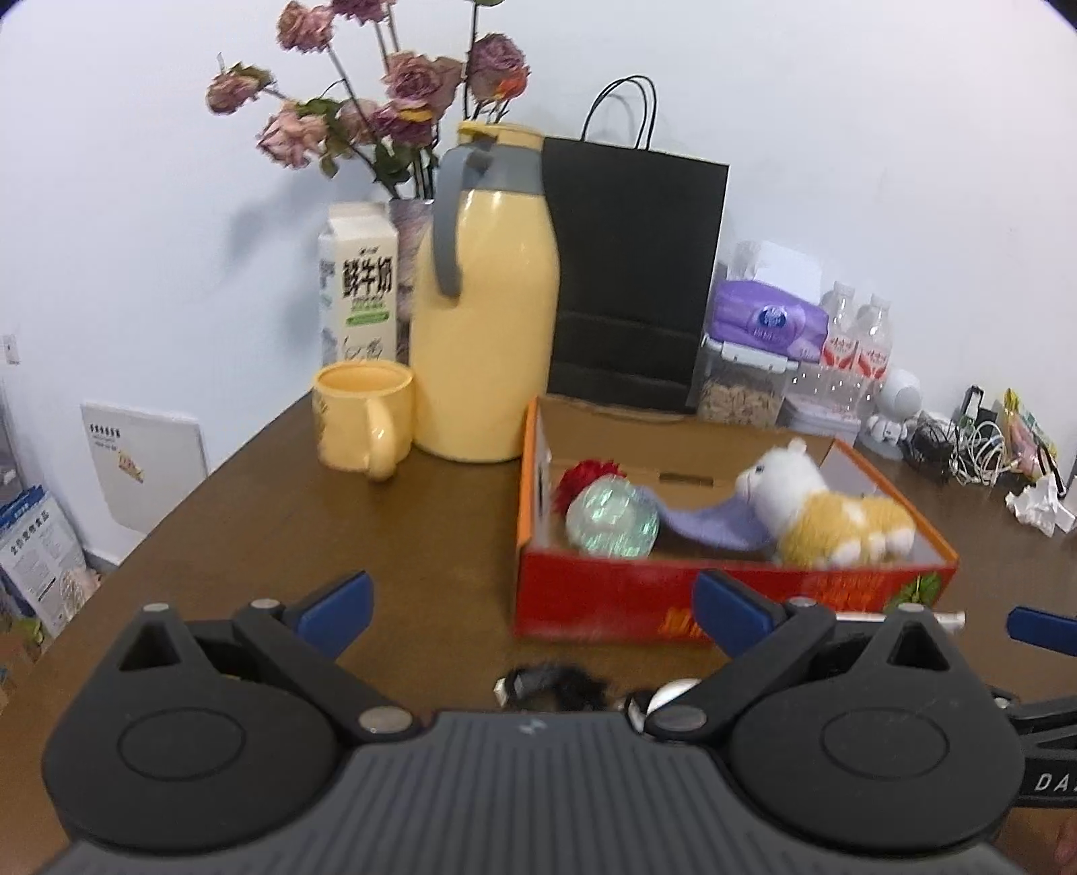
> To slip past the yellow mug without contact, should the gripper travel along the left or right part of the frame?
right
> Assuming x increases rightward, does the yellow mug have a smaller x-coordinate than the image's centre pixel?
yes
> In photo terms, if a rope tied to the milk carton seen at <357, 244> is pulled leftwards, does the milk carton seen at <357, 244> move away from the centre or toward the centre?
away from the centre
